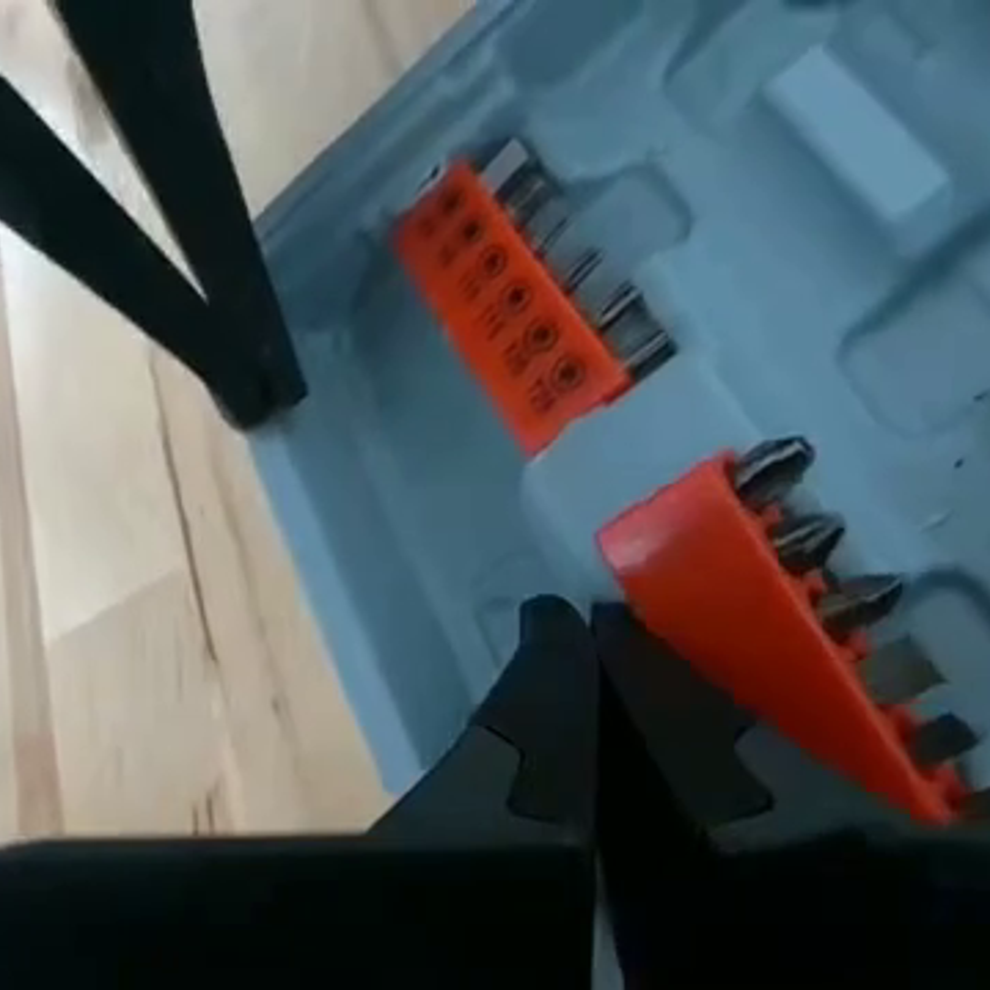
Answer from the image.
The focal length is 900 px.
**From the red bit holder at 719,600, how far is the orange bit holder at 548,369? Answer in cm.**
Around 4.4 centimetres.

**How wide does the orange bit holder at 548,369 measure? Answer in cm.**
Around 1.8 centimetres.

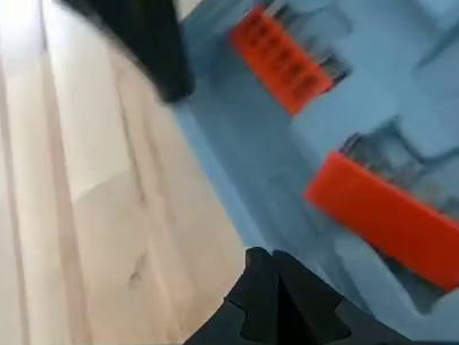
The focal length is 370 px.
**From the red bit holder at 295,79, how far is the orange bit holder at 415,234? Answer in cm.**
Around 6.6 centimetres.

**How wide does the red bit holder at 295,79 measure? Answer in cm.**
Around 1.8 centimetres.

